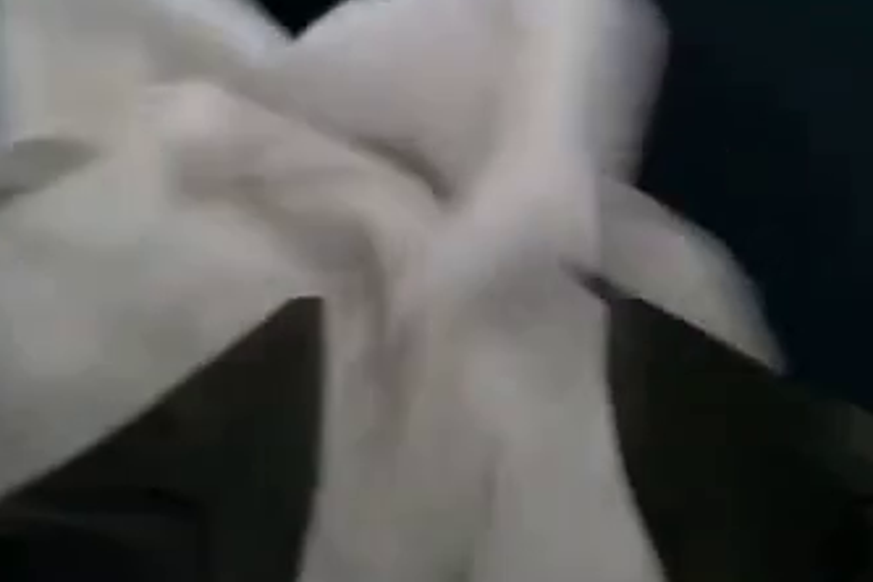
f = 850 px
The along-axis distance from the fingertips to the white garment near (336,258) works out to 3.4 cm.
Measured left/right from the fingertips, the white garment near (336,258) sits 1.9 cm left.
